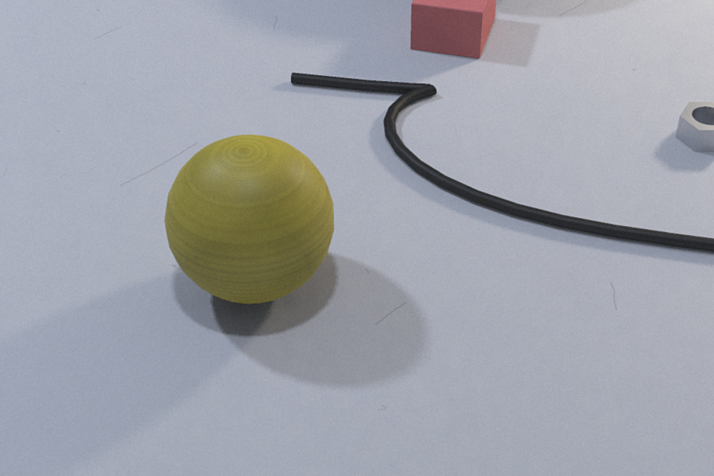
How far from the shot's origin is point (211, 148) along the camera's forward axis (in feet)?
1.620

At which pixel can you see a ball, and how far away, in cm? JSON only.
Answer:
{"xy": [249, 219], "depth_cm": 47.3}

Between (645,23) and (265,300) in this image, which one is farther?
(645,23)

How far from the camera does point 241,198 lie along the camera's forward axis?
47.4 cm

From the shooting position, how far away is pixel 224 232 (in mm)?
474

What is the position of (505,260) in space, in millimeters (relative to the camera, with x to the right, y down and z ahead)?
(68, 10, 543)

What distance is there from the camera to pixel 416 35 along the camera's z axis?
676 millimetres

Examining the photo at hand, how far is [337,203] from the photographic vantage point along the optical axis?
0.576 meters

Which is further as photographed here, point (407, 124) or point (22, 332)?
point (407, 124)

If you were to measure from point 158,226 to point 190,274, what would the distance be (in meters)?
0.076

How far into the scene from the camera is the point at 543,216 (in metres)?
0.559

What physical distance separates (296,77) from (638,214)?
20.5 cm

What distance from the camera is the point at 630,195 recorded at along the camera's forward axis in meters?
0.578

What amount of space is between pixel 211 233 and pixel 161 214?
0.333 feet

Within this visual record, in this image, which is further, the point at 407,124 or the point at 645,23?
the point at 645,23

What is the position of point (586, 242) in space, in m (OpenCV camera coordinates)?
(0.108, 0.002, 0.552)

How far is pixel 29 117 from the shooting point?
0.634m

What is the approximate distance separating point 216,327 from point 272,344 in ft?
0.089
